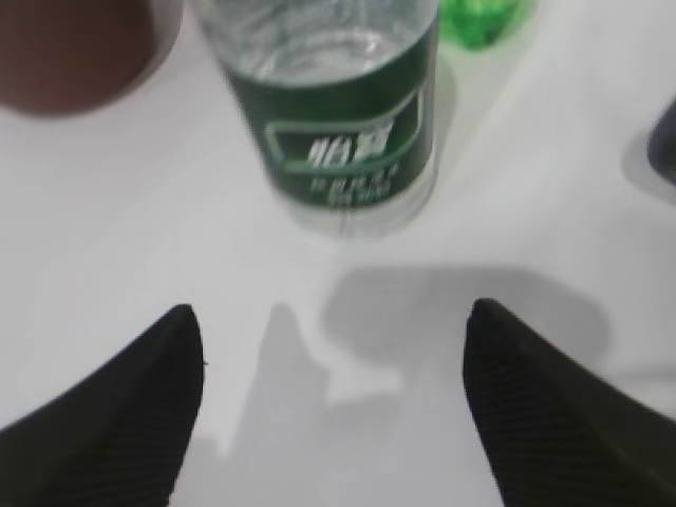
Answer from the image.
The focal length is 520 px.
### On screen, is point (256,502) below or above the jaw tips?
below

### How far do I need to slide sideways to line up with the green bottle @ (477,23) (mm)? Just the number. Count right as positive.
+51

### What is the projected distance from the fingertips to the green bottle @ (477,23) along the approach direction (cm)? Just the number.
9.2

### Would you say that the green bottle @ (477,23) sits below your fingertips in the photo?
no

